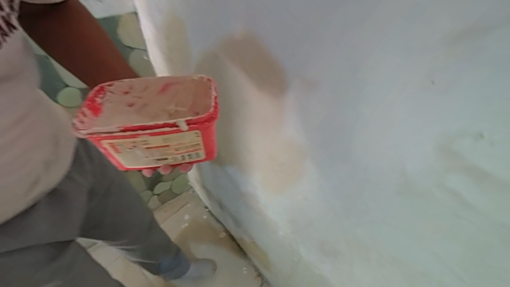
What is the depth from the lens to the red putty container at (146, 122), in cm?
30.1
